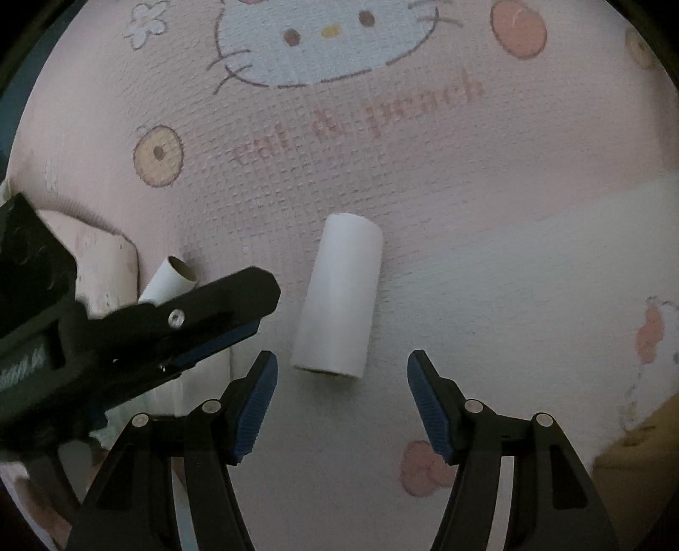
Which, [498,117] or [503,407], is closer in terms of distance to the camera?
[503,407]

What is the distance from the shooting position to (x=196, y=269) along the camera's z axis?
0.234m

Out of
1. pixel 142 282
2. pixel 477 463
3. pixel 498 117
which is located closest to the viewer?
pixel 477 463

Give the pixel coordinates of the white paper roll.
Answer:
[338,296]

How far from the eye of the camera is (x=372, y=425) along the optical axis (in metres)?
0.138

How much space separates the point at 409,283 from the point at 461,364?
66 mm

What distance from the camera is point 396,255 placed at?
0.190 meters

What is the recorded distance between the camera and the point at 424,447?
122 millimetres

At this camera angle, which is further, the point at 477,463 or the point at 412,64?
the point at 412,64

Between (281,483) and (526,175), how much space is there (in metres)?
0.318

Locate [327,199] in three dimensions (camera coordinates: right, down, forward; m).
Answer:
(-0.011, -0.069, 0.208)

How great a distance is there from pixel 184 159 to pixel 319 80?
0.130 metres

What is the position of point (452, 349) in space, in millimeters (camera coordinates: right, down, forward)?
(69, 41, 146)

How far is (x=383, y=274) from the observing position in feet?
0.609

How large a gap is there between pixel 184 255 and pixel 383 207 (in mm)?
200

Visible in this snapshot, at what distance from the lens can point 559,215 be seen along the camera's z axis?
15.9 centimetres

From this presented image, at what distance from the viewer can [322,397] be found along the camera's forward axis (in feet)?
0.514

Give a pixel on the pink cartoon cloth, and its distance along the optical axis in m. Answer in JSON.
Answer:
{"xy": [467, 178], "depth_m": 0.193}

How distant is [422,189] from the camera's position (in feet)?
0.659
